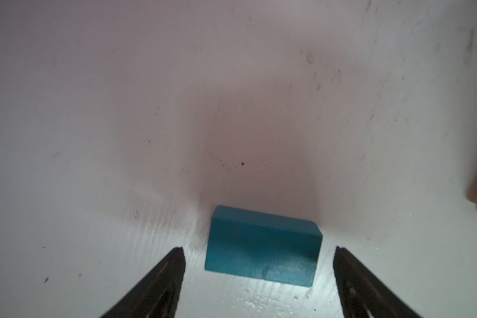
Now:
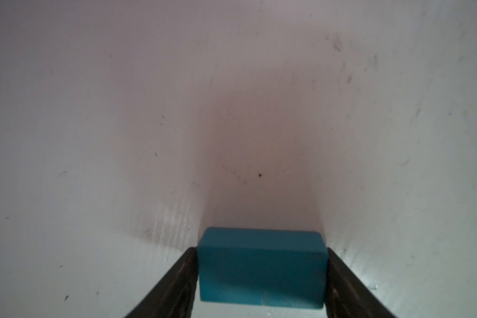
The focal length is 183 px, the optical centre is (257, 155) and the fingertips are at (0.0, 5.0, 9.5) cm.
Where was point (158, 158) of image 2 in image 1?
[151, 146]
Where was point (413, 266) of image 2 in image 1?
[368, 247]
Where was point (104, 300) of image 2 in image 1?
[86, 282]
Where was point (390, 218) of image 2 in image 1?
[351, 204]
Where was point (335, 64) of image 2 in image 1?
[307, 74]
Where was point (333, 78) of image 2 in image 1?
[306, 85]
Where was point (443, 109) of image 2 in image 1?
[391, 118]
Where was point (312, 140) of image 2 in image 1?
[287, 136]
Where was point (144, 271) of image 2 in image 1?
[130, 252]
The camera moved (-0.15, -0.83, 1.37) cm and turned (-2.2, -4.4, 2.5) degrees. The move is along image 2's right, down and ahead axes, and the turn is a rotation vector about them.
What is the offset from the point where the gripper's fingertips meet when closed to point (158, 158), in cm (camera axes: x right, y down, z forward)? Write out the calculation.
Match in image 1: (151, 146)
Lens distortion: small
Without the rotation = (151, 146) rotated by (2.2, 4.4, -2.5) degrees = (168, 144)
Shift in y = 144 - 158 = -14 px
Pixels from centre = 144 - 155 = -11 px
Depth = (focal length * move down - pixels from centre * move ahead) / shift = (183 * (-0.83) - (-11) * 1.37) / (-14) = (-151.89 - (-15.07)) / (-14) = -136.82 / (-14) = 9.8 cm
Right of the camera = (x - centre x) * depth / focal length = (158 - 257) * 9.8 / 183 = -5.3 cm
Down from the camera = (y - centre y) * depth / focal length = (158 - 155) * 9.8 / 183 = 0.2 cm
Offset = (right, down, depth) - fingertips = (-5.3, 0.2, 9.8) - (0.0, 5.0, 9.5) = (-5.3, -4.8, 0.3) cm
Between the fingers? no
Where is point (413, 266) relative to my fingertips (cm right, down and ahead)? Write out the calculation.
Match in image 1: (368, 247)
Lens distortion: small
Without the rotation = (368, 247) rotated by (2.2, 4.4, -2.5) degrees = (390, 238)
Shift in y = 238 - 266 = -28 px
Pixels from centre = 238 - 155 = 83 px
Depth = (focal length * move down - pixels from centre * move ahead) / shift = (183 * (-0.83) - 83 * 1.37) / (-28) = (-151.89 - 113.71) / (-28) = -265.6 / (-28) = 9.5 cm
Right of the camera ~ 8.1 cm
Down from the camera ~ 5.4 cm
Offset = (right, down, depth) - fingertips = (8.1, 5.4, 9.5) - (0.0, 5.0, 9.5) = (8.1, 0.4, 0.0) cm
Between the fingers? no
